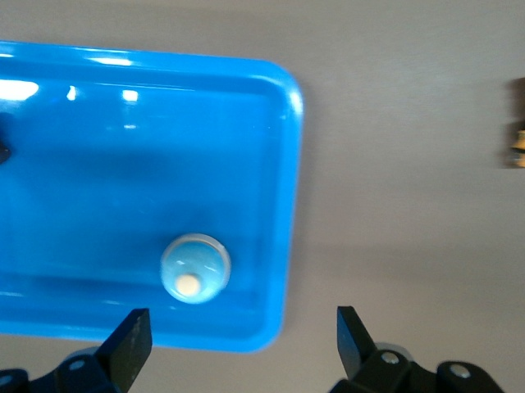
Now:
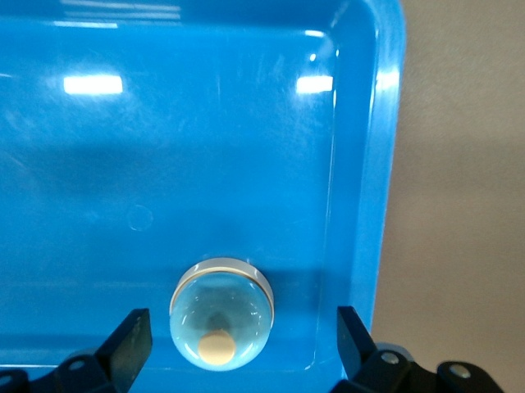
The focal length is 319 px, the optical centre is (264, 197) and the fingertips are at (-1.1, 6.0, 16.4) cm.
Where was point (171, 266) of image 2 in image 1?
[163, 236]
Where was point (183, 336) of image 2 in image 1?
[168, 279]
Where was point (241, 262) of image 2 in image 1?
[208, 236]
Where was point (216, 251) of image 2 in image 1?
[193, 228]
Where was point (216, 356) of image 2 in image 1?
[188, 291]
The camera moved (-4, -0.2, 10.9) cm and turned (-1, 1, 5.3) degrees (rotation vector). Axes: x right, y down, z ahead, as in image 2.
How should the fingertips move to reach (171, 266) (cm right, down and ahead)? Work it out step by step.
In image 1: (163, 236)
Lens distortion: small
Without the rotation = (163, 236) rotated by (1, -1, -5.3) degrees = (161, 240)
Shift in y = 240 - 266 = -26 px
Pixels from centre = 240 - 197 = 43 px
Depth = (focal length × move down - pixels from centre × move ahead) / shift = (319 × (-0.2) - 43 × 10.9) / (-26) = (-63.8 - 468.7) / (-26) = -532.5 / (-26) = 20.5 cm
Right of the camera = (x - centre x) × depth / focal length = (171 - 264) × 20.5 / 319 = -6.0 cm
Down from the camera = (y - centre y) × depth / focal length = (266 - 197) × 20.5 / 319 = 4.4 cm
From the fingertips = (right, down, depth) - fingertips = (-6.0, 4.4, 20.5) - (-1.1, 6.0, 16.4) = (-4.9, -1.6, 4.1) cm
Is that point where the fingertips would close? no
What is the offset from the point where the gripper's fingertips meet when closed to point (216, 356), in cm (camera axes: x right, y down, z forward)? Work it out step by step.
In image 1: (188, 291)
Lens distortion: small
Without the rotation = (188, 291) rotated by (1, -1, -5.3) degrees = (191, 292)
Shift in y = 292 - 356 = -64 px
Pixels from centre = 292 - 197 = 95 px
Depth = (focal length × move down - pixels from centre × move ahead) / shift = (319 × (-0.2) - 95 × 10.9) / (-64) = (-63.8 - 1035.5) / (-64) = -1099.3 / (-64) = 17.2 cm
Right of the camera = (x - centre x) × depth / focal length = (216 - 264) × 17.2 / 319 = -2.6 cm
Down from the camera = (y - centre y) × depth / focal length = (356 - 197) × 17.2 / 319 = 8.6 cm
From the fingertips = (right, down, depth) - fingertips = (-2.6, 8.6, 17.2) - (-1.1, 6.0, 16.4) = (-1.5, 2.6, 0.8) cm
Is that point where the fingertips would close? no
